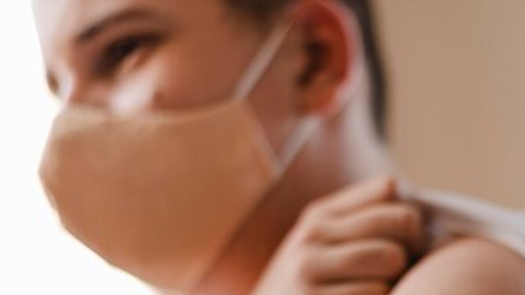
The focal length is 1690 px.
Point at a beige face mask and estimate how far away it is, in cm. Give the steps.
Location: (165, 180)
Endpoints: (59, 214), (315, 124)
Size in pixels = √((315 - 59)² + (214 - 124)²) = 271 px
True size ≈ 14.9 cm
Distance = focal length · true size / size in pixels = 1690 · 14.9 / 271 = 92.9 cm
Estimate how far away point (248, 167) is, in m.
0.924
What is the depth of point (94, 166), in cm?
92.1
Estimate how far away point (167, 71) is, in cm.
91.9
